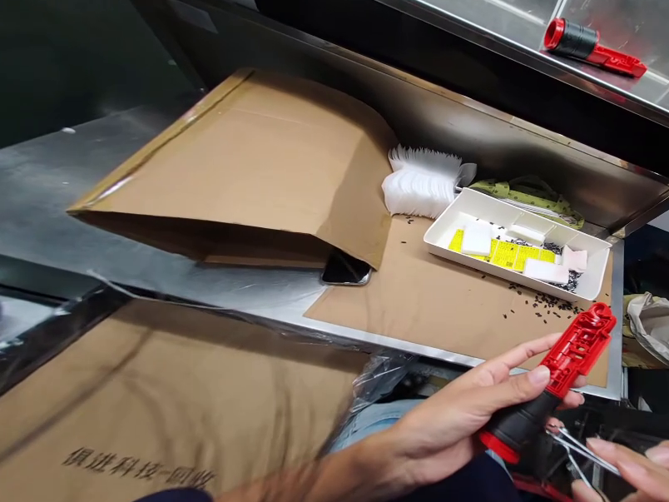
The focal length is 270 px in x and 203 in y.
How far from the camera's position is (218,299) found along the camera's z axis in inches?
23.72

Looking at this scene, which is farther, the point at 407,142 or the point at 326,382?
the point at 407,142

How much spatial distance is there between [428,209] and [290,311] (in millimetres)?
334

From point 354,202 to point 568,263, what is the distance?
0.45 m

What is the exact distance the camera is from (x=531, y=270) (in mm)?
468

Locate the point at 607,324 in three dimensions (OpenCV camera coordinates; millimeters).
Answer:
(185, 78, 142)

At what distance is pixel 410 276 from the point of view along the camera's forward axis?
1.803ft

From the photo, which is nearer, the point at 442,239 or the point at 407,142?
the point at 442,239

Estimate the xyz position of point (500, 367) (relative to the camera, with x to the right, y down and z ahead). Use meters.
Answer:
(0.104, 0.117, 0.178)

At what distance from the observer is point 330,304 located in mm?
544

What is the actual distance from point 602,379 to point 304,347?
58.1 cm

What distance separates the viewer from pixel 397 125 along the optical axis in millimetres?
692

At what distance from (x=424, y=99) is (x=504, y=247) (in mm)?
454

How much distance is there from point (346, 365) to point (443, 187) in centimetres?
51.4

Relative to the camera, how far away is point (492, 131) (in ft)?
1.79

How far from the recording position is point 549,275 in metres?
0.45

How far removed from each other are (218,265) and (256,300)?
0.353ft

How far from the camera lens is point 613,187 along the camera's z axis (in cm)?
45.0

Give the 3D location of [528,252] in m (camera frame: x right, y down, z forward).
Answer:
(0.376, 0.000, 0.511)

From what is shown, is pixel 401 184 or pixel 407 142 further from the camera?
pixel 407 142

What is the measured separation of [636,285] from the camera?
3.027ft
